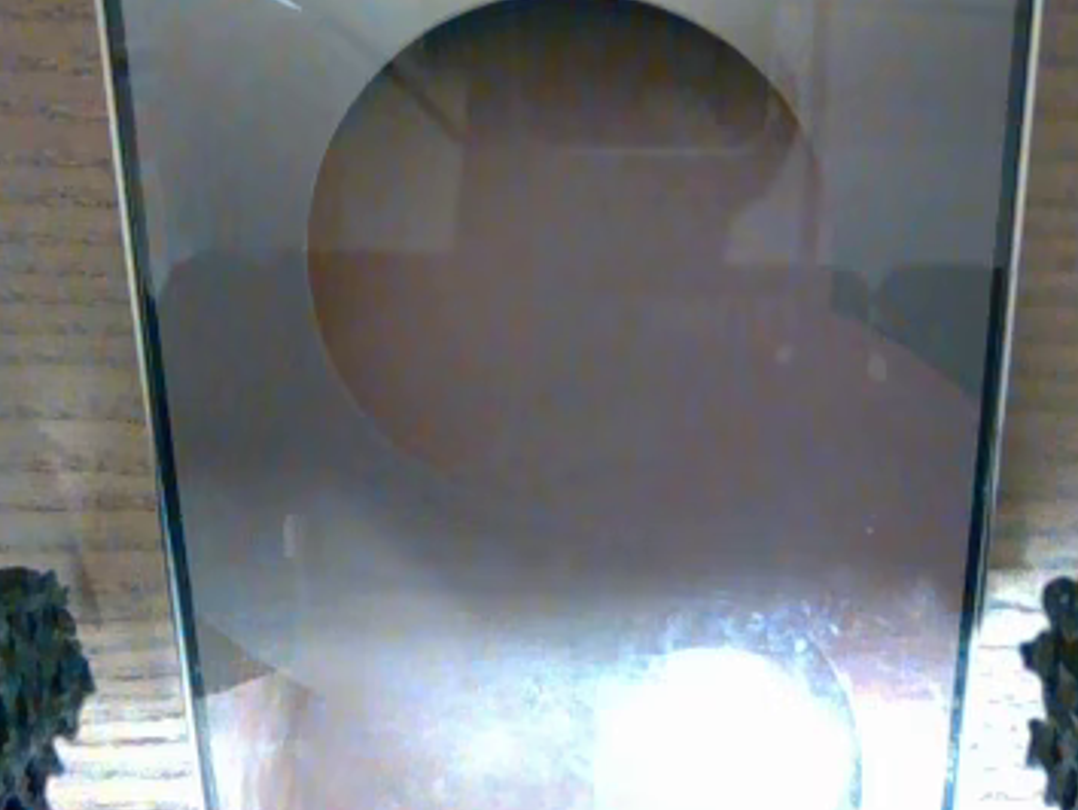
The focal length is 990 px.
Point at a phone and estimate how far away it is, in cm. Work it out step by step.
Position in the image: (564, 4)
Edge pixels: (132, 283), (1009, 283)
Apparent span = 1009 − 132 = 877 px
Actual span ≈ 8.0 cm
Distance from the camera = focal length × actual span / apparent span = 990 × 8.0 / 877 = 9.0 cm
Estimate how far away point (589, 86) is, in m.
0.085
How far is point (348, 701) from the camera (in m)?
0.099
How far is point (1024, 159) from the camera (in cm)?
9.2
